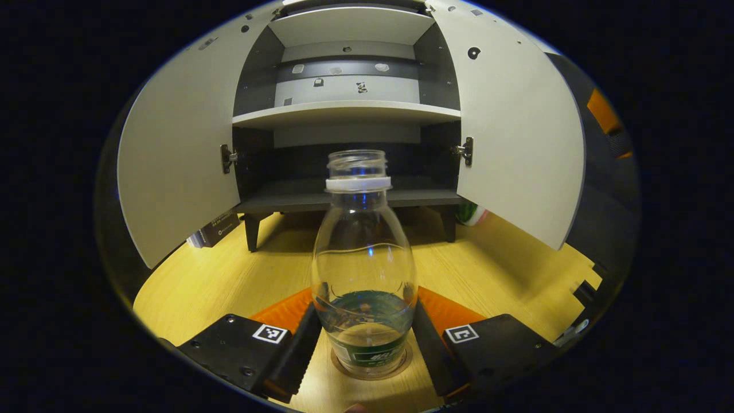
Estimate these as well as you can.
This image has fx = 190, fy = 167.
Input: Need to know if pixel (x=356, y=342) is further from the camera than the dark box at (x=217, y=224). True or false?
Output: false
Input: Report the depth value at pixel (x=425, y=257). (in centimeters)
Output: ~34.0 centimeters
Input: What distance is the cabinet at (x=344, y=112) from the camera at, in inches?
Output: ~12.1 inches
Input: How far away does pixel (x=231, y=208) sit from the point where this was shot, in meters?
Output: ~0.268 meters
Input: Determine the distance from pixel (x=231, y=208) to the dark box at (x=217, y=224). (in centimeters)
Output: ~19.6 centimeters
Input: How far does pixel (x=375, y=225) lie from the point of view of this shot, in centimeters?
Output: ~8.9 centimeters
